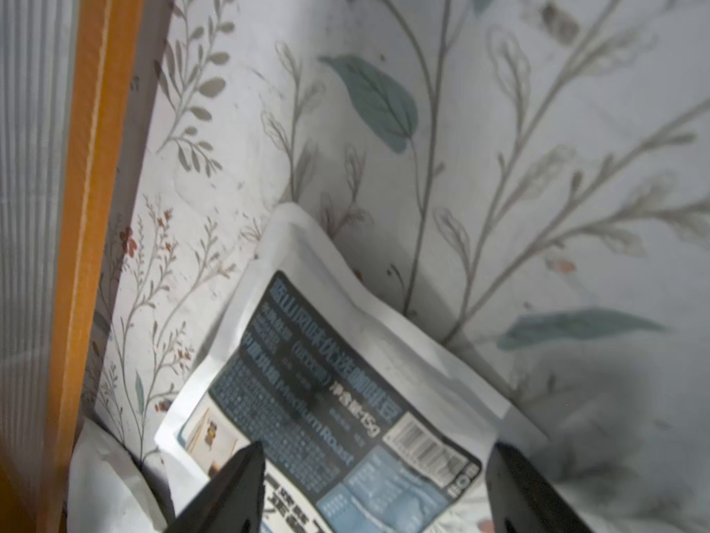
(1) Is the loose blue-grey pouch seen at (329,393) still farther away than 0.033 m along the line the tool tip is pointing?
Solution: no
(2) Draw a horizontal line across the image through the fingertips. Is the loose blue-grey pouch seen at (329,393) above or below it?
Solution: above
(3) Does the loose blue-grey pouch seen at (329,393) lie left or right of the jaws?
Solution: left
